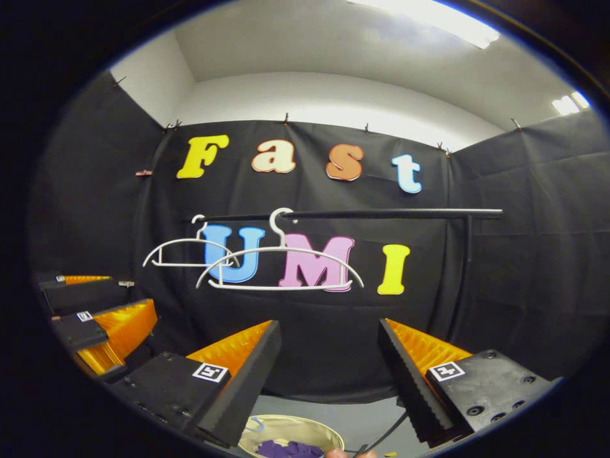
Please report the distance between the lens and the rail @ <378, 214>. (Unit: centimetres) Close to 31.6 centimetres.
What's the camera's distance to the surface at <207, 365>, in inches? I'd estimate 2.5 inches.
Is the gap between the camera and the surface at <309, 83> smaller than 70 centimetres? no
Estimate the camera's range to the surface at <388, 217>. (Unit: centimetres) Close to 31.0 centimetres.
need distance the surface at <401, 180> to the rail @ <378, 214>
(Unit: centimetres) approx 85.8 centimetres
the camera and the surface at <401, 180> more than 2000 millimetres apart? no
